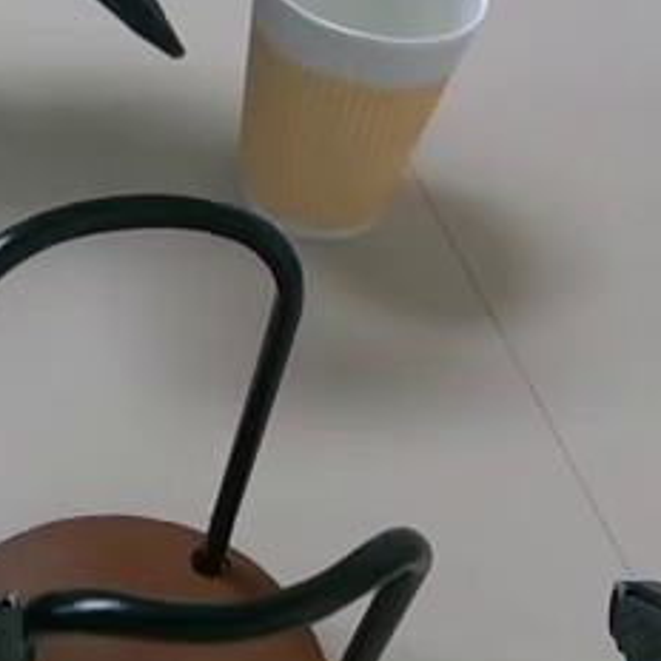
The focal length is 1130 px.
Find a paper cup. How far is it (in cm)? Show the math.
Location: (371, 7)
Opposite edges: (249, 67), (445, 81)
Apparent span = sqrt((445 - 249)^2 + (81 - 67)^2) = 196 px
True span ≈ 6.1 cm
Depth = focal length * true span / apparent span = 1130 * 6.1 / 196 = 35.2 cm
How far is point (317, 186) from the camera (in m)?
0.370
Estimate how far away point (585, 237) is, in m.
0.412
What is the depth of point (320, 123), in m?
0.350
